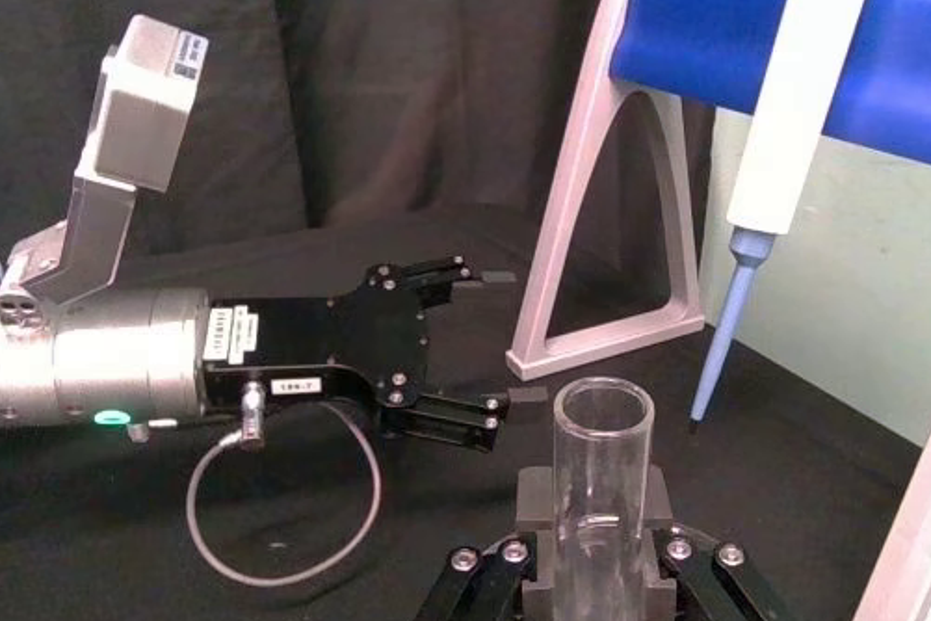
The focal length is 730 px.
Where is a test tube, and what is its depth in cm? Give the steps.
Position in the image: (603, 413)
Edges: (556, 508), (643, 508)
Size in pixels = 643 - 556 = 87 px
Real size ≈ 1.6 cm
Depth = focal length × real size / size in pixels = 730 × 1.6 / 87 = 13.4 cm
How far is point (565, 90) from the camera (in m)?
0.827
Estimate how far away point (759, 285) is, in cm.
95.3
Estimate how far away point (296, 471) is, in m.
0.420
